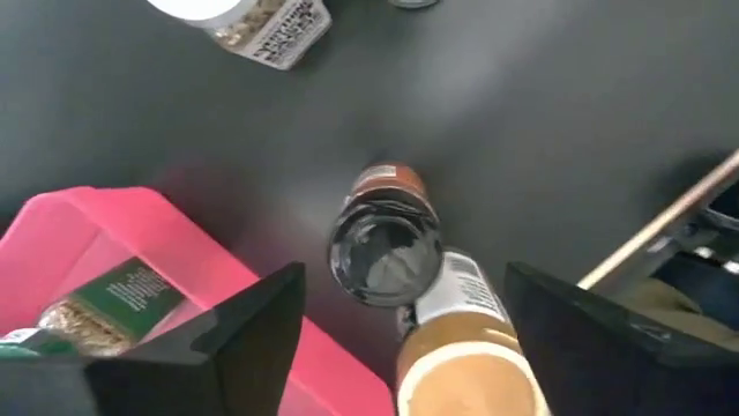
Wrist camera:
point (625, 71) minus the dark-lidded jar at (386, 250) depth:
77 millimetres.
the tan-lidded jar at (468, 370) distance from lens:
141 millimetres.
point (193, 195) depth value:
248 millimetres.
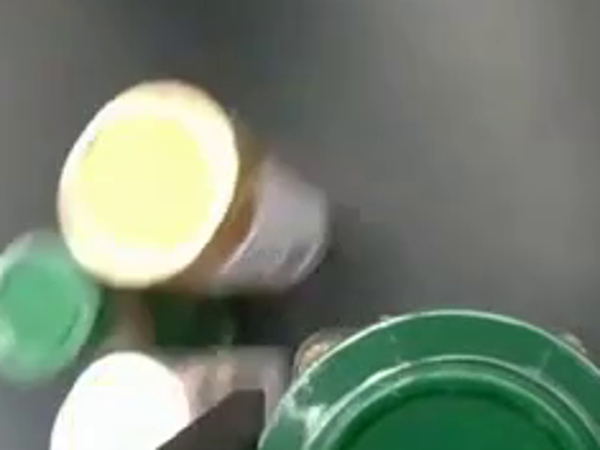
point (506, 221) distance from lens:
339 millimetres.
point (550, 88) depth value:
341 millimetres.
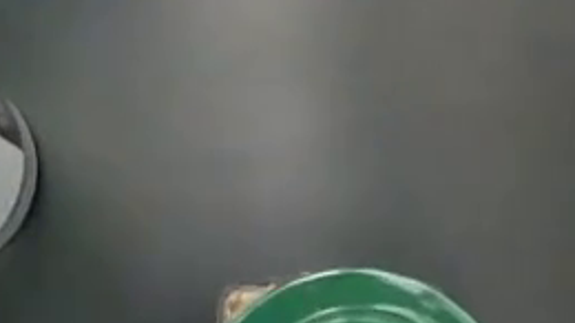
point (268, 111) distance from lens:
210 millimetres.
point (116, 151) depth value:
207 millimetres.
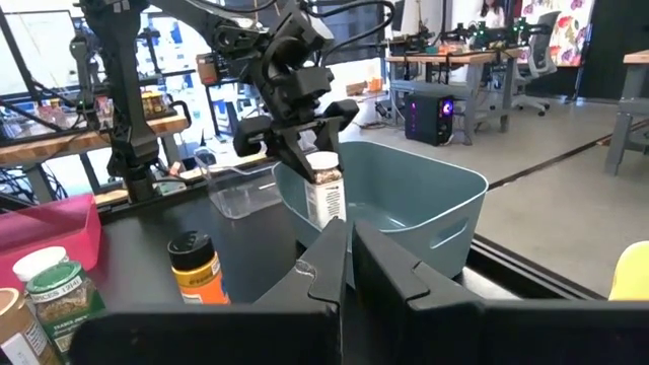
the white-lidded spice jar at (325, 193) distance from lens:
439 millimetres.
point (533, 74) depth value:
3997 millimetres.
